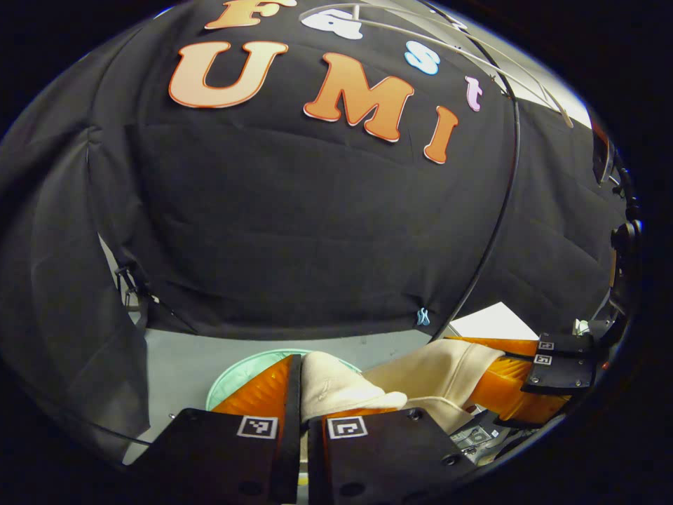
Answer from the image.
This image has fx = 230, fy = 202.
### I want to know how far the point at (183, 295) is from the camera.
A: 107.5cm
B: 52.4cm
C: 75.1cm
C: 75.1cm

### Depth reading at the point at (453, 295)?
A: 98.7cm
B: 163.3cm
A: 98.7cm

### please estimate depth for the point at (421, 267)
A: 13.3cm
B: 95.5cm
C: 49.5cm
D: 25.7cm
B: 95.5cm

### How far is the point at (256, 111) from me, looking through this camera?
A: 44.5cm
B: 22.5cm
A: 44.5cm

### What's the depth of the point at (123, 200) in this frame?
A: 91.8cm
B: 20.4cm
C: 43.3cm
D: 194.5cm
C: 43.3cm

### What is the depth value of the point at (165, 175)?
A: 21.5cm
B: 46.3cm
B: 46.3cm

